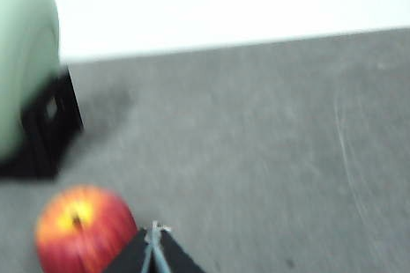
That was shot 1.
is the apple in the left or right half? Left.
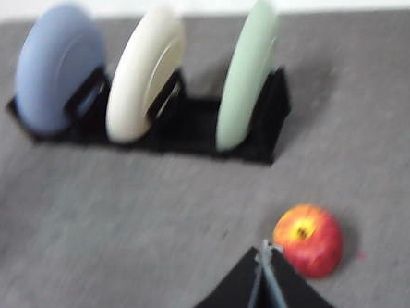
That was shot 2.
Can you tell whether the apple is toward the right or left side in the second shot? Right.
